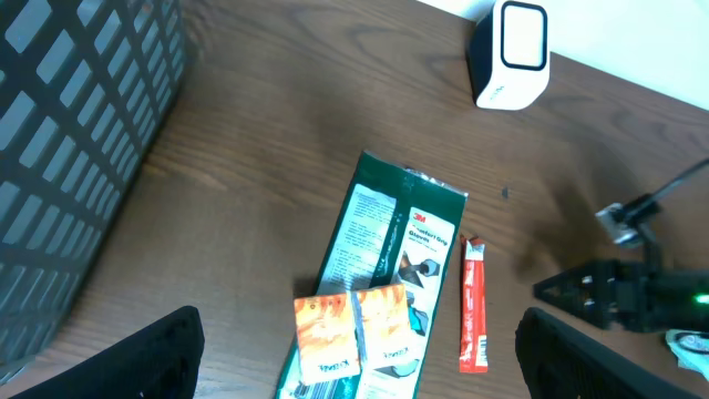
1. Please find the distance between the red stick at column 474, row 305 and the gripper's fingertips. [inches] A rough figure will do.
14 in.
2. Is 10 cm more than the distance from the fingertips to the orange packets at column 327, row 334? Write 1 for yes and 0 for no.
0
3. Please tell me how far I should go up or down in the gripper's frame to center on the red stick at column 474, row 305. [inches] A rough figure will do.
8 in down.
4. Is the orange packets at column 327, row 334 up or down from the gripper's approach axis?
Down.
